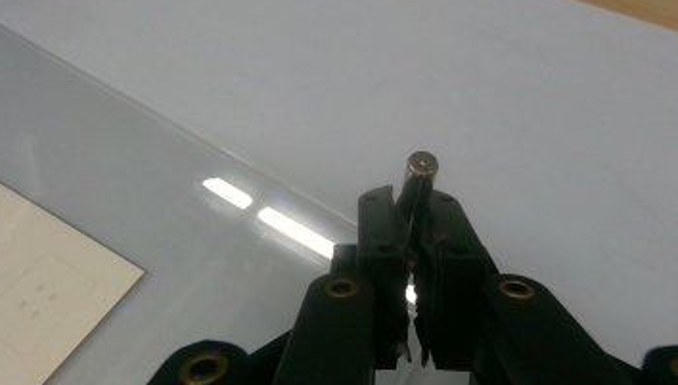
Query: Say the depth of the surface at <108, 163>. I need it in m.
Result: 0.172 meters.
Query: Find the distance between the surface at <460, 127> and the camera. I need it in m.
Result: 0.180 meters.
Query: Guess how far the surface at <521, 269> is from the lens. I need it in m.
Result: 0.141 meters.
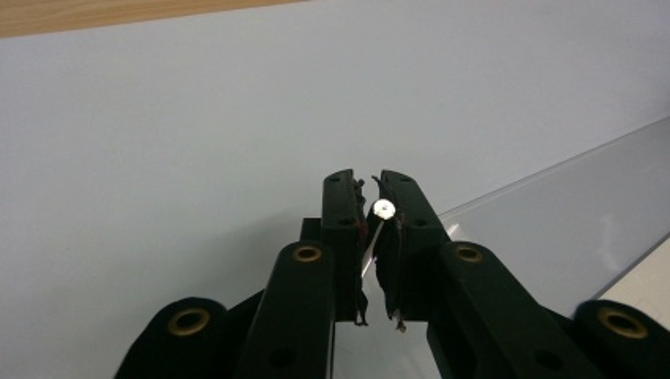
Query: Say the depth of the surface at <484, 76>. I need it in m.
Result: 0.233 meters.
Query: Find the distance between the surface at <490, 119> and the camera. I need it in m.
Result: 0.209 meters.
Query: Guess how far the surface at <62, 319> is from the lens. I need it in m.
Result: 0.117 meters.
